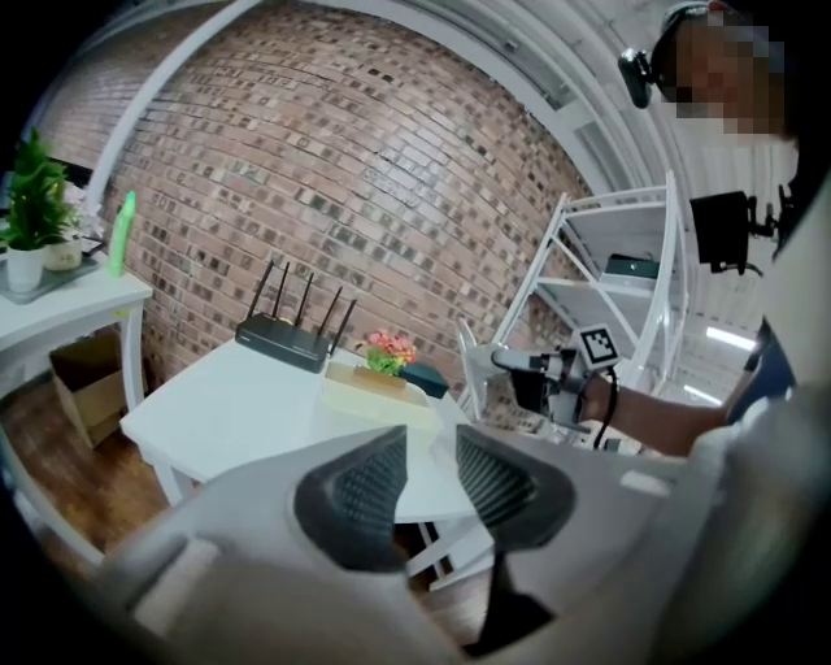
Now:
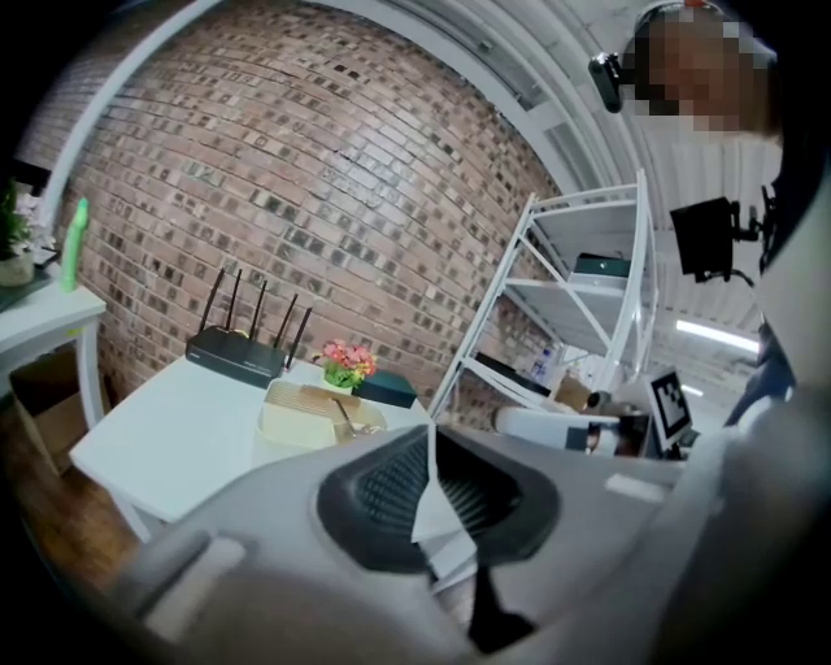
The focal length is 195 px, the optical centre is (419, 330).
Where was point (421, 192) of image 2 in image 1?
[457, 192]
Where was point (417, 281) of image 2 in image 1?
[452, 277]
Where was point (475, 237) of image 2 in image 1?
[509, 236]
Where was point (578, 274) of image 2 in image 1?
[609, 275]
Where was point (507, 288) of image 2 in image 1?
[538, 287]
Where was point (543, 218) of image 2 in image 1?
[574, 218]
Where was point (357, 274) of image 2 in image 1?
[397, 270]
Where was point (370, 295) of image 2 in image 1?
[408, 290]
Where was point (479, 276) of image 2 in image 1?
[512, 274]
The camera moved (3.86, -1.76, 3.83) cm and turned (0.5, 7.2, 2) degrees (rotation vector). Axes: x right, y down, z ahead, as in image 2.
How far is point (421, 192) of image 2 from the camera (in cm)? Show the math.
In image 1: (457, 192)
Lens distortion: too large to triangulate
Depth by eye ≈ 67.7 cm
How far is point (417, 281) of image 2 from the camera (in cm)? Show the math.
In image 1: (452, 277)
Lens distortion: small
Without the rotation = (452, 277) rotated by (-0.5, -7.2, -2) degrees = (425, 279)
Shift in x = 425 − 417 = 8 px, too small to triangulate
Depth by eye ≈ 76.3 cm
